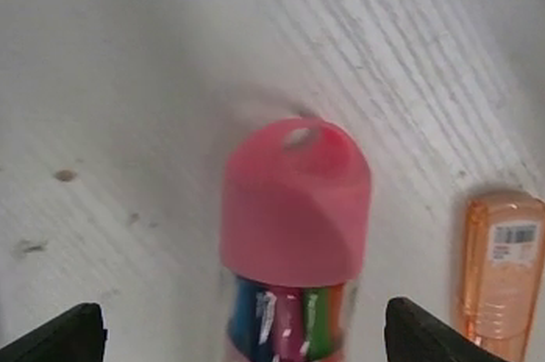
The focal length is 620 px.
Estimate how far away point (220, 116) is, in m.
0.188
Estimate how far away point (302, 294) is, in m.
0.169
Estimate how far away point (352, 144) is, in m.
0.177
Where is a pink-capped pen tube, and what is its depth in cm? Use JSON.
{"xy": [286, 323], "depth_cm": 17.3}
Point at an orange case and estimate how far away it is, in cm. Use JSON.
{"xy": [505, 273], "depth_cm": 20.2}
